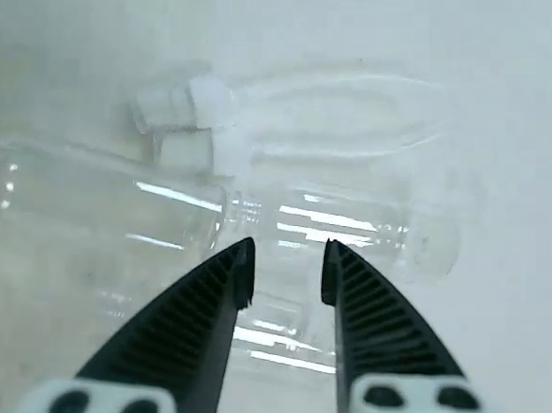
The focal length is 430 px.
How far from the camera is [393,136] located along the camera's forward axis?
0.730 ft

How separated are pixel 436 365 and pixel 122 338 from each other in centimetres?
6.4

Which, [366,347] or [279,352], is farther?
[279,352]

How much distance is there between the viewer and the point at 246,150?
0.205 meters

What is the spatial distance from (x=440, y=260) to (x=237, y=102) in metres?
0.139

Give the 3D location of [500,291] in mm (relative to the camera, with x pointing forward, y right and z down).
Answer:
(250, 132, 51)

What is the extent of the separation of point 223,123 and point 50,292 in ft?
0.354

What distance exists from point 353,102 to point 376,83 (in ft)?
0.052

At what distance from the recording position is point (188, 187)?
201 millimetres

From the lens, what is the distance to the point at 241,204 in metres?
0.207

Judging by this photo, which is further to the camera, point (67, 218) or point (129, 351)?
point (67, 218)

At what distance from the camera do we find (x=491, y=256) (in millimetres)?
247

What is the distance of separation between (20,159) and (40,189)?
0.014 m

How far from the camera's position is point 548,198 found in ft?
0.823

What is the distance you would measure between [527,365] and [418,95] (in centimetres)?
18.0

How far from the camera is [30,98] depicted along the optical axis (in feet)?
0.604

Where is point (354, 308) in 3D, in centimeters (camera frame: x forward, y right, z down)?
(10.7, 2.0, 2.6)

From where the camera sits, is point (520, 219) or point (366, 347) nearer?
point (366, 347)

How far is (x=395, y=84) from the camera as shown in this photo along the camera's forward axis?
220 millimetres

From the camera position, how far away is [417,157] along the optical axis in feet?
0.745

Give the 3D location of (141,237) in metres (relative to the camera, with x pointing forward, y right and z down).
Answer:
(0.198, -0.062, 0.014)
